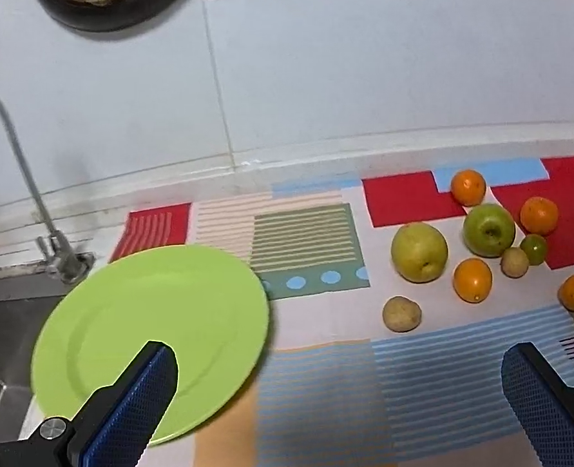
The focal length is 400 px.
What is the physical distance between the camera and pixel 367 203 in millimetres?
433

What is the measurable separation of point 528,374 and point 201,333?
0.880 feet

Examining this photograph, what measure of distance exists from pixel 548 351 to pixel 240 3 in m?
0.431

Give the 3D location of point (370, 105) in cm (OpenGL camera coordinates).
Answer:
(9.4, 14.8, -43.2)

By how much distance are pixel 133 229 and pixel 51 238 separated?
106mm

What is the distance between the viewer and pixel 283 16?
37.4 centimetres

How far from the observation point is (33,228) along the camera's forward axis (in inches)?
19.77

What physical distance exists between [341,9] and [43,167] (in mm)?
431

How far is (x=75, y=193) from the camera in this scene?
488 mm

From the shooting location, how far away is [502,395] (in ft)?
0.725

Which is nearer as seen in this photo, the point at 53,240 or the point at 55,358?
the point at 55,358

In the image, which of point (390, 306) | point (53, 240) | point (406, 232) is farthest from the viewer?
point (53, 240)

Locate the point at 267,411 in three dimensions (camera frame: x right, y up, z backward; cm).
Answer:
(-1.6, -12.0, -25.0)

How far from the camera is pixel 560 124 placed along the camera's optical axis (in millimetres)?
432

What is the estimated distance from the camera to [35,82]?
401mm

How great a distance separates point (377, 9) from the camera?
368mm

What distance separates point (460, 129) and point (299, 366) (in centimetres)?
34.8

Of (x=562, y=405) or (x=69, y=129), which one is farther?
(x=69, y=129)

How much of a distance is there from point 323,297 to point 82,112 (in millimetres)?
365

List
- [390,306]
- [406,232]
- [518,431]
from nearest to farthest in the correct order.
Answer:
[518,431]
[390,306]
[406,232]

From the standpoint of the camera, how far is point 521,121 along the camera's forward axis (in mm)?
435

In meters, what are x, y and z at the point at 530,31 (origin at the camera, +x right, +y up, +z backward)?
(0.285, 0.248, -0.365)

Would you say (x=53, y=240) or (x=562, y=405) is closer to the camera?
(x=562, y=405)
